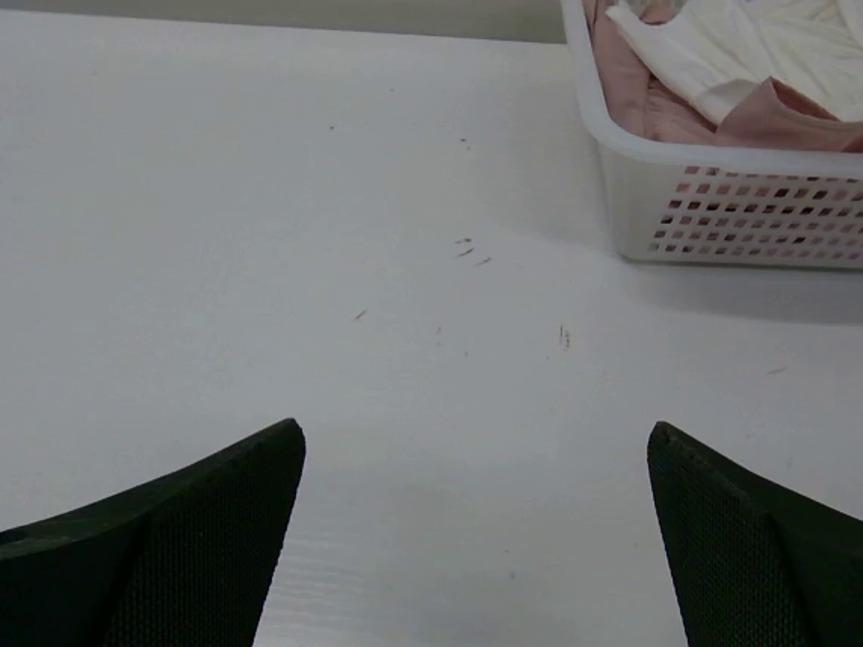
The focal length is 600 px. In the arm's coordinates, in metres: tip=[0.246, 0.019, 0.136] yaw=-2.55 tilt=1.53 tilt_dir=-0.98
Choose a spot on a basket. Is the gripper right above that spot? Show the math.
Basket: at (717, 204)
Where the gripper would land: (478, 589)
Gap right in the image ≈ 0.124 m
Gap up in the image ≈ 0.182 m
Image right, in the arm's axes = (cos(yaw), sin(yaw)) = (cos(-2.55), sin(-2.55)) = (-0.830, -0.558)
Image up, in the arm's axes = (-sin(yaw), cos(yaw)) = (0.558, -0.830)
Move = gap right * image right + gap up * image up = 0.124 * (-0.830, -0.558) + 0.182 * (0.558, -0.830) = (-0.001, -0.220) m
Goal = tip + move = (0.246, 0.019) + (-0.001, -0.220) = (0.245, -0.201) m
Length of the move = sqrt((-0.001)^2 + (-0.220)^2) = 0.220 m
Lined up (within 0.02 m)? 0.220 >= 0.02, so no
